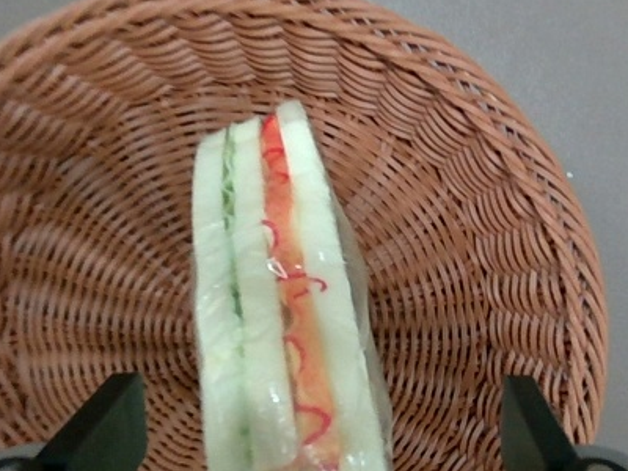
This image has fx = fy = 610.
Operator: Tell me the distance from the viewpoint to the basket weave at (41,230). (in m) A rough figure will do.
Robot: 0.28 meters
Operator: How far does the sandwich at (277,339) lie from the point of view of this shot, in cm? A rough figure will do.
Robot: 18 centimeters
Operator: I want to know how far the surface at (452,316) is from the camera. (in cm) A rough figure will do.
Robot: 28 centimeters
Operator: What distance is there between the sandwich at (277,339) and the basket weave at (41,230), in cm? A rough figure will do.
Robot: 15 centimeters
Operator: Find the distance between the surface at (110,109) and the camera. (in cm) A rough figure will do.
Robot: 27 centimeters
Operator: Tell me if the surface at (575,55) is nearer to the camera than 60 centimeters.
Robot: Yes
